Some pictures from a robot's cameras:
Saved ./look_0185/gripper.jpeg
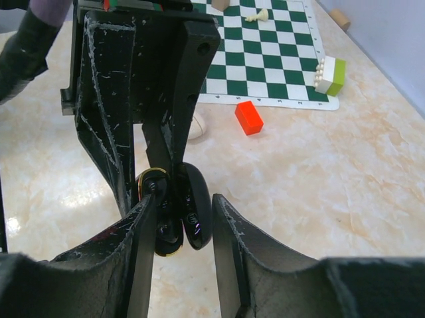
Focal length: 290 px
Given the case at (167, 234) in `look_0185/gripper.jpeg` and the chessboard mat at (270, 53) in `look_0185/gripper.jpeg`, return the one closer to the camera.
The case sits closer.
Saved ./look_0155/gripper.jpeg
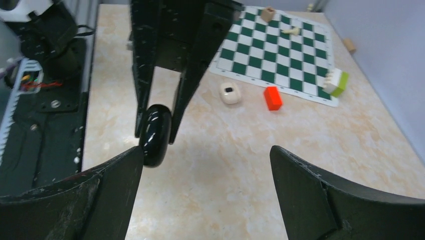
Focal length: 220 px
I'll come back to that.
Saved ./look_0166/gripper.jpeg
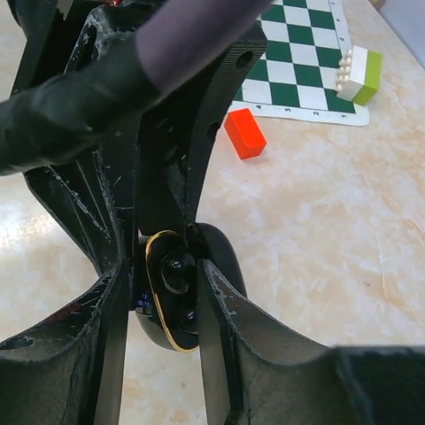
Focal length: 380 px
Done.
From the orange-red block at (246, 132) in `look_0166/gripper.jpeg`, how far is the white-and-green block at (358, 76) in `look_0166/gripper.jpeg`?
I'd say 0.176 m.
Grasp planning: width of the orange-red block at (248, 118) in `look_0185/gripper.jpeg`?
About 0.035 m.
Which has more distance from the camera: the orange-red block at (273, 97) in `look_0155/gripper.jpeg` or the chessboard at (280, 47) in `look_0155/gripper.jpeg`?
The chessboard, I'd say.
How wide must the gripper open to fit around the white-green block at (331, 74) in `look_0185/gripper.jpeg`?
The white-green block at (331, 74) in `look_0185/gripper.jpeg`: about 0.051 m.
